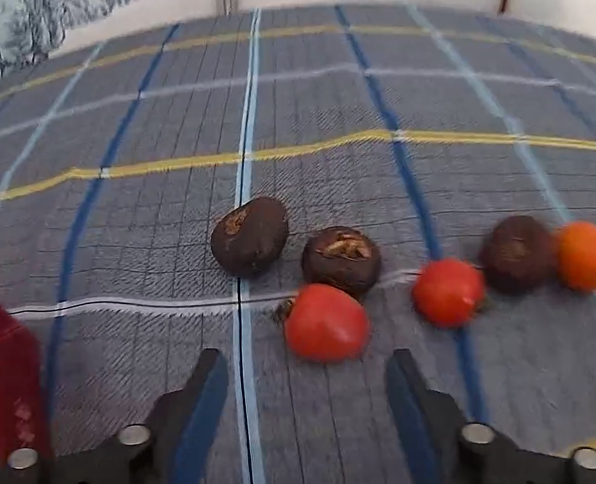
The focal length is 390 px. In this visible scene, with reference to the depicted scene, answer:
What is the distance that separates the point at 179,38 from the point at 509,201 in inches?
15.30

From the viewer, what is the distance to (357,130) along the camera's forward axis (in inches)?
10.59

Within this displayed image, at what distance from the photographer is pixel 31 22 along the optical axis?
1.507 feet

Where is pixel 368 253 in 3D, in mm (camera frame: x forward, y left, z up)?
(181, -33, -5)

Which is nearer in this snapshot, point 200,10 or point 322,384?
point 322,384

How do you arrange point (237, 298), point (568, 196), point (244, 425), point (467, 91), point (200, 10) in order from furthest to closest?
point (200, 10) → point (467, 91) → point (568, 196) → point (237, 298) → point (244, 425)

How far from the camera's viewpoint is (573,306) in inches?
6.91

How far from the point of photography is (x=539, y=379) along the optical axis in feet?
0.502

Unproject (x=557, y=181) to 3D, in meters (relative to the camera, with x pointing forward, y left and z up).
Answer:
(0.237, -0.185, 0.045)

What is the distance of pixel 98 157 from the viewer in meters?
0.267

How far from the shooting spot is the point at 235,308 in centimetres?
18.6

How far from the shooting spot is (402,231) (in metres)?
0.211

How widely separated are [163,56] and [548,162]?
15.03 inches

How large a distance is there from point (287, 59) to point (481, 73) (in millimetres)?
190

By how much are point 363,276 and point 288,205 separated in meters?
0.070

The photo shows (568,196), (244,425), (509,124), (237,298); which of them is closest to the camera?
(244,425)

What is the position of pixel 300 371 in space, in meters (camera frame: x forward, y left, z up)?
(0.165, -0.001, -0.056)

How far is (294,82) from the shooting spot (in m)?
0.316

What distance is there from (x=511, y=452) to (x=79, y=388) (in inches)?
7.06

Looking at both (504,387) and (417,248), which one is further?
(417,248)

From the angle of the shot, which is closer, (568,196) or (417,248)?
(417,248)

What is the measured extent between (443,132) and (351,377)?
194 millimetres

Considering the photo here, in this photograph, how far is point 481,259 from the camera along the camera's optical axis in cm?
19.2
